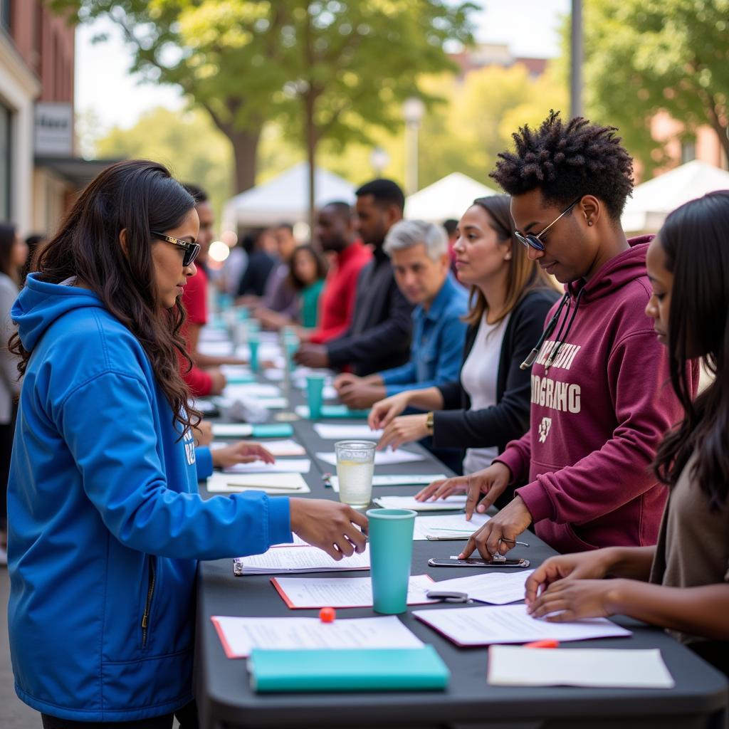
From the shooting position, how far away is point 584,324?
8.73 ft

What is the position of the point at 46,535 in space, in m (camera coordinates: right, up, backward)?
(-0.67, -0.36, -2.01)

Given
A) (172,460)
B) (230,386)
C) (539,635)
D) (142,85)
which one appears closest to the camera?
(539,635)

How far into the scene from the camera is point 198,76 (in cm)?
1944

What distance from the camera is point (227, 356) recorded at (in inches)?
303

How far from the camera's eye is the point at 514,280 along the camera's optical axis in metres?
3.69

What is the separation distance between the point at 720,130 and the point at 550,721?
1789cm

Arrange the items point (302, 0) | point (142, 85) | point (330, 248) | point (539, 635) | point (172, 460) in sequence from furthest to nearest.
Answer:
point (142, 85) → point (302, 0) → point (330, 248) → point (172, 460) → point (539, 635)

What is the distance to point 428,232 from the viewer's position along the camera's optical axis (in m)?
4.80

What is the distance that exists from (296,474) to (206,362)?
3.26 m

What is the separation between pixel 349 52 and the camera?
15.1 m

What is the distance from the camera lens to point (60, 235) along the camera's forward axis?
218cm

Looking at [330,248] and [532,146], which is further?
[330,248]

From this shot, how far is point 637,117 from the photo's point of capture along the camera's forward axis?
22.4 meters

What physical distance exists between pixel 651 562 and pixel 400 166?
4681 cm

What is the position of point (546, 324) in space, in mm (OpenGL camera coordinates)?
(577, 128, -3047)

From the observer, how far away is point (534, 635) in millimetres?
1833

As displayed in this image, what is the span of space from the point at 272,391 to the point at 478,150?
4543cm

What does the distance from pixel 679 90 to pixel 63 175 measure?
1602 centimetres

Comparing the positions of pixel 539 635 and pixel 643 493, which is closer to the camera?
pixel 539 635

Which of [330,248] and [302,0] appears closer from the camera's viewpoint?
[330,248]

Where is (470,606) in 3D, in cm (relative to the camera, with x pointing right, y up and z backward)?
(22, -51, -204)

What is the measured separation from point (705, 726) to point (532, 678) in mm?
308
